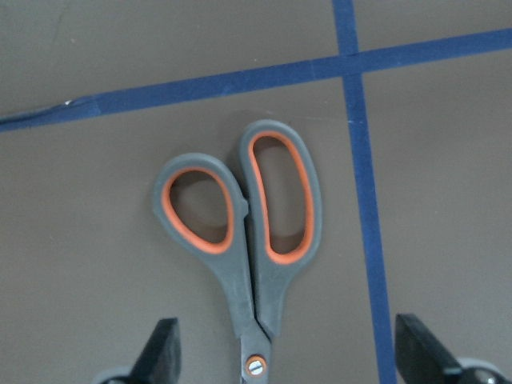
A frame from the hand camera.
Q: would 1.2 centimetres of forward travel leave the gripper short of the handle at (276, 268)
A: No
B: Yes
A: B
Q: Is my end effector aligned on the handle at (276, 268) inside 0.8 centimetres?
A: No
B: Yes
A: A
